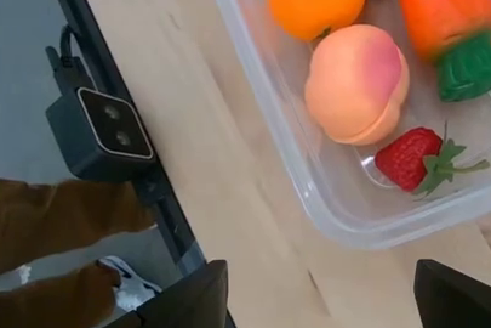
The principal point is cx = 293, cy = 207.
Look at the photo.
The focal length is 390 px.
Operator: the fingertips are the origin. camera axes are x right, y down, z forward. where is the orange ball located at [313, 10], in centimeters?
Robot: [0.0, -11.3, 7.9]
